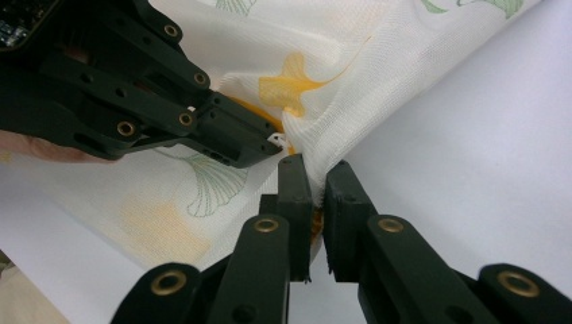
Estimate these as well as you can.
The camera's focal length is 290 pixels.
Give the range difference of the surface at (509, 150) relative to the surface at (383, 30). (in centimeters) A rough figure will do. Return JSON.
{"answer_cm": 3}
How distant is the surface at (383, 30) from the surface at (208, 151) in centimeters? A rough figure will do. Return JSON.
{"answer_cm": 9}
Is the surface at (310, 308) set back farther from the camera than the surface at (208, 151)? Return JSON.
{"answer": true}
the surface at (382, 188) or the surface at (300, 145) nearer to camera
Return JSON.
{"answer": "surface at (300, 145)"}
